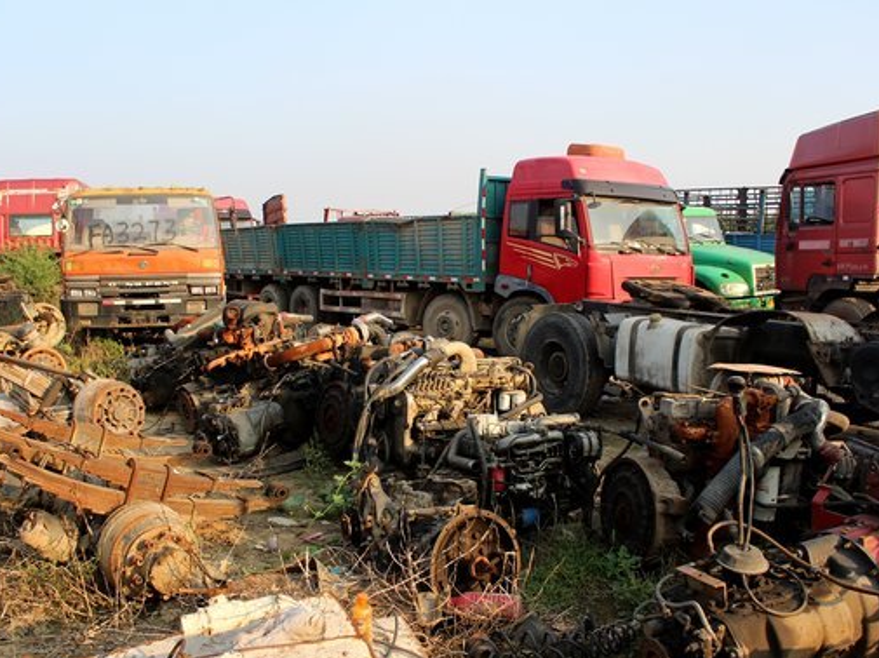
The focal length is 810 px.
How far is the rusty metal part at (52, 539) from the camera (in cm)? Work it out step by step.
Edges: (19, 527), (76, 554)
Actual size ≈ 33.1 cm
Size in the image = √((76 − 19)² + (554 − 527)²) = 63 px
Depth = focal length × actual size ÷ size in the image = 810 × 33.1 ÷ 63 = 425.6 cm
